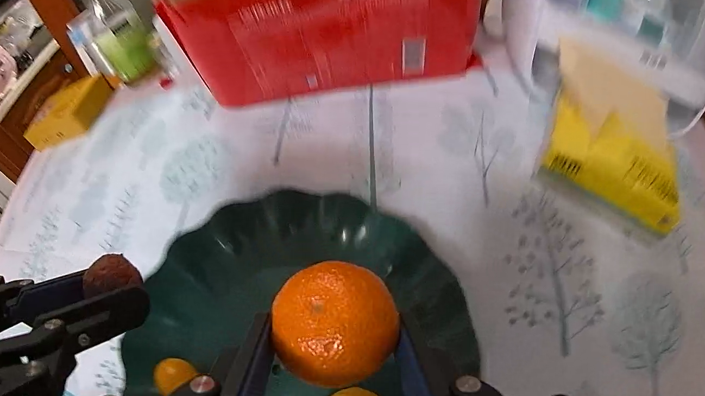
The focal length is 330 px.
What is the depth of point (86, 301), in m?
0.10
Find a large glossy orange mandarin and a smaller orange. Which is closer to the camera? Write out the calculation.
Large glossy orange mandarin: at (333, 312), depth ≈ 10.2 cm
Smaller orange: at (174, 371), depth ≈ 17.9 cm
Compare the depths: 10.2 < 17.9
Closer to the camera: large glossy orange mandarin
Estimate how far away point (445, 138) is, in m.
0.27
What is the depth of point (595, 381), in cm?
15.7
